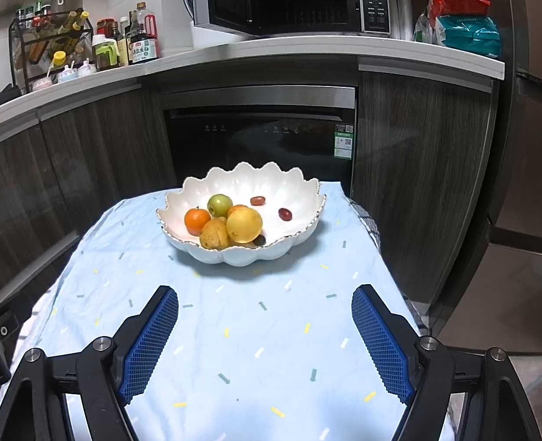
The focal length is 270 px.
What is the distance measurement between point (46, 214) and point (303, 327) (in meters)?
0.65

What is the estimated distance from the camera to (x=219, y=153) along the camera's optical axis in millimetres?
768

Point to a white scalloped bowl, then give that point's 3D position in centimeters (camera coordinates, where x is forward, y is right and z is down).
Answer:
(275, 196), at (53.8, 0.9, -4.7)

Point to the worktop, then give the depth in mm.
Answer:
[261,351], 279 mm

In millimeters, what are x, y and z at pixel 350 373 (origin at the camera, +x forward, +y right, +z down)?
(245, 85, 162)

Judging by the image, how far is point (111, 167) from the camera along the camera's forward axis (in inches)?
26.70

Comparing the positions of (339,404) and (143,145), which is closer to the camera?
(339,404)

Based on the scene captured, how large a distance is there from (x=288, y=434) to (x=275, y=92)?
0.65m

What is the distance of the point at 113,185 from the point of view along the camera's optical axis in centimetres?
70.0

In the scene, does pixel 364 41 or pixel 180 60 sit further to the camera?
pixel 180 60

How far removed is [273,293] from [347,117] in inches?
16.94

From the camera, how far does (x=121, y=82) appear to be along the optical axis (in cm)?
62.7

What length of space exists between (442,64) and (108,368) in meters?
0.62

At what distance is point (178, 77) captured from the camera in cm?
67.6

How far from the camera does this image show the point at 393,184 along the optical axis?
60.8 centimetres

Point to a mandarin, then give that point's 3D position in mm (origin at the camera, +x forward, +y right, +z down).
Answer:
(197, 221), at (450, -125, 2)

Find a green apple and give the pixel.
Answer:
[220, 205]

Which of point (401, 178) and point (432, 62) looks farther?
point (401, 178)

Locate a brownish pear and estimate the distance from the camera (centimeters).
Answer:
(216, 234), 41.2 centimeters

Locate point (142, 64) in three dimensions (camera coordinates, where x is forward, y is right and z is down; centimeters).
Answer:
(65.4, -38.9, -47.5)

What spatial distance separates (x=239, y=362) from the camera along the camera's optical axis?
0.27 metres

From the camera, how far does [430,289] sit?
2.362 feet
